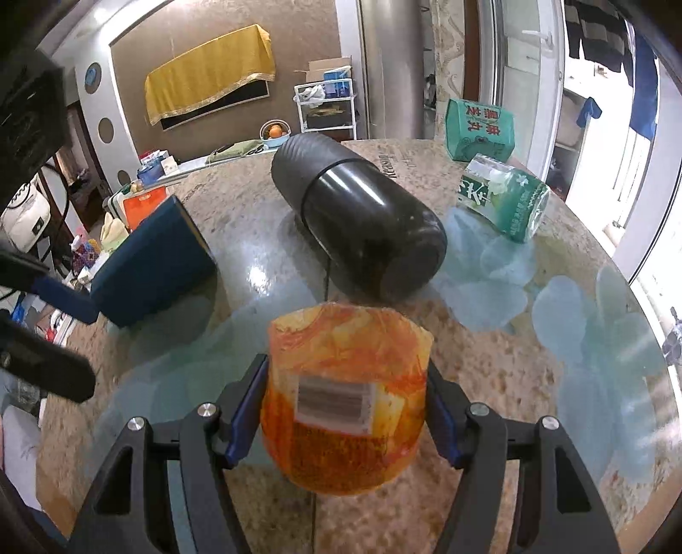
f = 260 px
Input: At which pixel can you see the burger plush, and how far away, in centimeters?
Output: I can't find the burger plush in this picture.
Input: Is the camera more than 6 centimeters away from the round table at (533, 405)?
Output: yes
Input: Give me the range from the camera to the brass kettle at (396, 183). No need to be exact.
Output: I can't answer that: there isn't a brass kettle in the photo.
